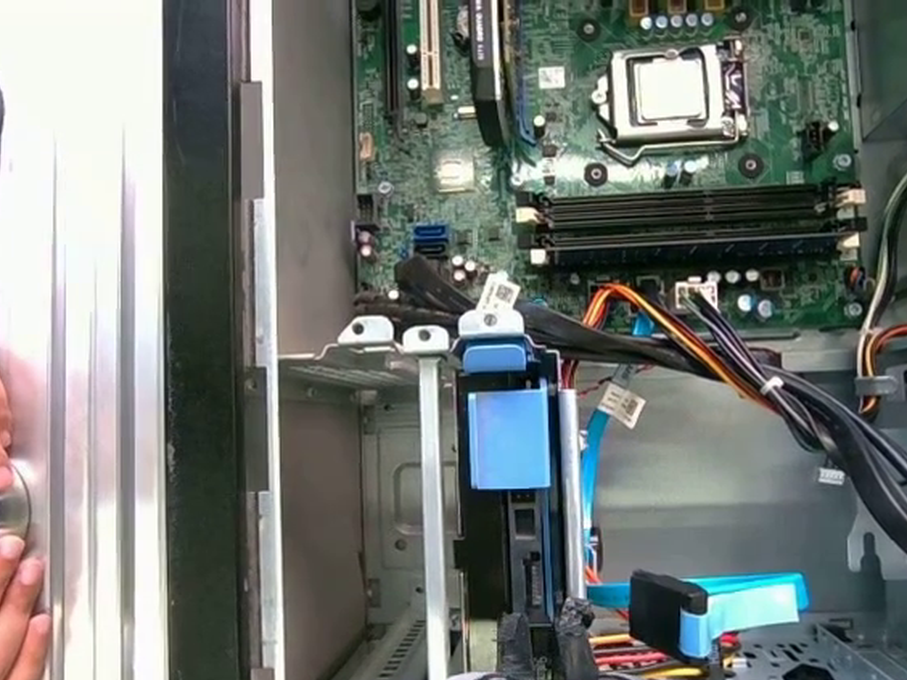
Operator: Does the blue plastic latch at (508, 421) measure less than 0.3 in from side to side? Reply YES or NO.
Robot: NO
